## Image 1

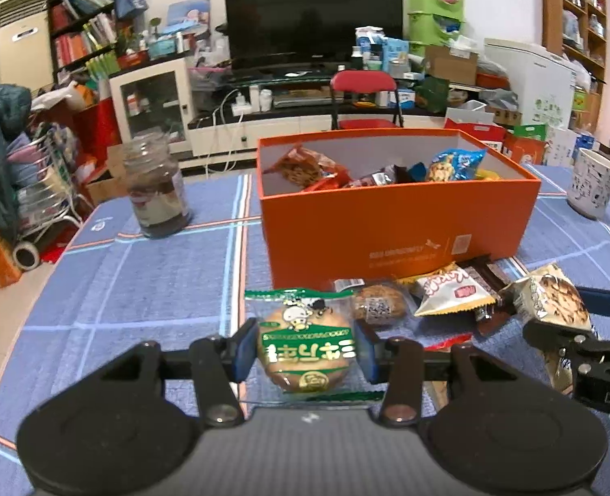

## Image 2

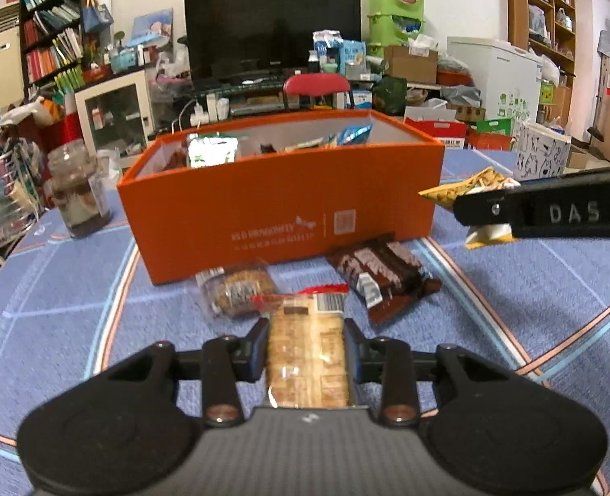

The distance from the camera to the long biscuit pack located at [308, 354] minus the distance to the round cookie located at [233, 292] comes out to -0.1 metres.
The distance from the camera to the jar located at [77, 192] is 0.3 metres.
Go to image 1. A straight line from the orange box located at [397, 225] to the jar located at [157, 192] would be 0.3 metres long.
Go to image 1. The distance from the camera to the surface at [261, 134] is 1.4 metres.
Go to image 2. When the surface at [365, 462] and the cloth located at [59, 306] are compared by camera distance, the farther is the cloth located at [59, 306].
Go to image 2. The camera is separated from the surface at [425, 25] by 1.6 metres.
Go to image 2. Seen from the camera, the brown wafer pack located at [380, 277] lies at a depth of 0.2 metres.
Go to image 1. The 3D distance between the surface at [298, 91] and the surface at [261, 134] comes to 0.3 metres.
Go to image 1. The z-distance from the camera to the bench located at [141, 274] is 0.3 metres.
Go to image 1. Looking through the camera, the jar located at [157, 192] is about 0.3 metres away.
